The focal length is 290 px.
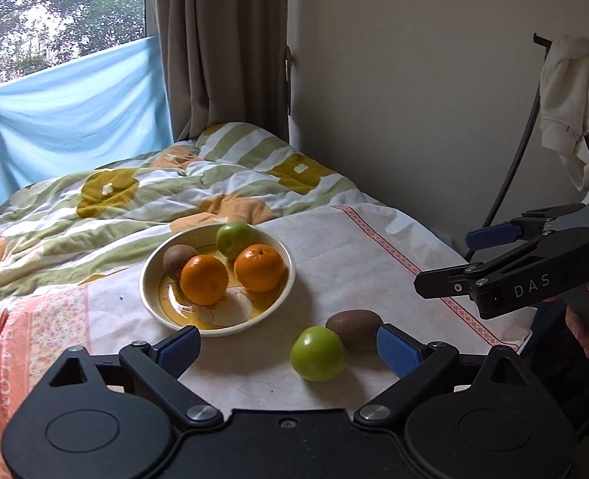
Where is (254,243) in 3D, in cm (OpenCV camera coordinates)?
(-5.6, 0.5, 41.1)

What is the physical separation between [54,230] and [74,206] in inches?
5.07

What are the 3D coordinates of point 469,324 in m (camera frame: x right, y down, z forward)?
(0.242, 0.112, 0.341)

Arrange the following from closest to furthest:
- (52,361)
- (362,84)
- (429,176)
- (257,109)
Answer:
(52,361)
(429,176)
(362,84)
(257,109)

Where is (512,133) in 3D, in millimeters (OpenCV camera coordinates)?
(600, -307, 607)

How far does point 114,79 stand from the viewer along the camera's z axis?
1118 millimetres

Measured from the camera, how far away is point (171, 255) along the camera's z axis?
36.1 centimetres

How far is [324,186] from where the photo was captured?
929 mm

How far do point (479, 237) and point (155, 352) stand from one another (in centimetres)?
25.3

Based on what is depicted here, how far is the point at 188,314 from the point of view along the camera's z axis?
336mm

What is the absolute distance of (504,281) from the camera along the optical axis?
0.395 ft

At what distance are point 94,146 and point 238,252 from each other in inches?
54.33

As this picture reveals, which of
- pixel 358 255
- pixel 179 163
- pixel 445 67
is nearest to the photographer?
pixel 358 255

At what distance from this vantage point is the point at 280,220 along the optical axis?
1.703ft

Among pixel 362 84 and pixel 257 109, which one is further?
pixel 257 109

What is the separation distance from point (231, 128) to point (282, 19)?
675mm

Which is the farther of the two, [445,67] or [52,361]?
[445,67]

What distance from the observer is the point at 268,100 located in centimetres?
144.7

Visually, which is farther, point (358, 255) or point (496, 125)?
point (496, 125)

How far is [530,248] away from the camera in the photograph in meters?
0.132

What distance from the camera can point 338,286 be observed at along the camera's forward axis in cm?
39.5

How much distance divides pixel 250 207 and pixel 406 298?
0.570 metres

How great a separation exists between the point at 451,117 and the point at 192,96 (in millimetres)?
1030
